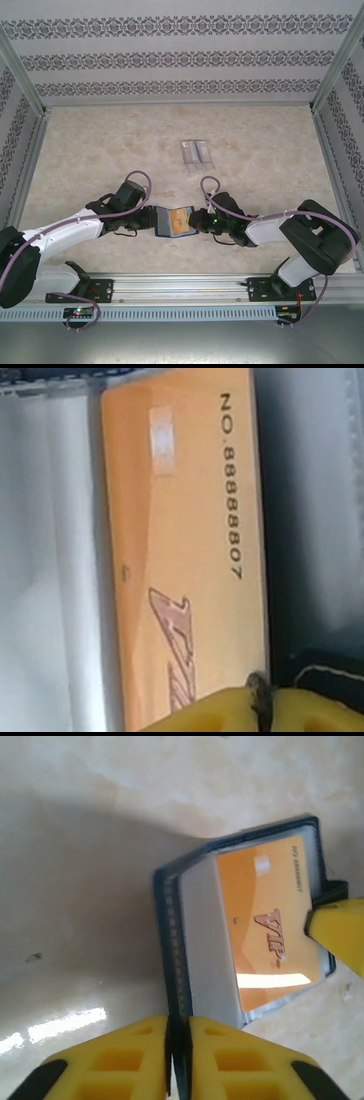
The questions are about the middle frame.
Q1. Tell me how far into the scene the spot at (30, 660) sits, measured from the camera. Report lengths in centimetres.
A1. ~14.8 cm.

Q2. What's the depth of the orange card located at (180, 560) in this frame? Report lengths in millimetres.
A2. ~114 mm.

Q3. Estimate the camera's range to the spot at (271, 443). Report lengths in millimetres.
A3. ~98 mm.

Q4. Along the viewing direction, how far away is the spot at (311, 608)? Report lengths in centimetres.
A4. ~9.6 cm.

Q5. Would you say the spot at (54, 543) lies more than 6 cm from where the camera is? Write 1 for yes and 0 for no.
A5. 1

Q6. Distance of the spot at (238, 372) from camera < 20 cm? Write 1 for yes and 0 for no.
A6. 1

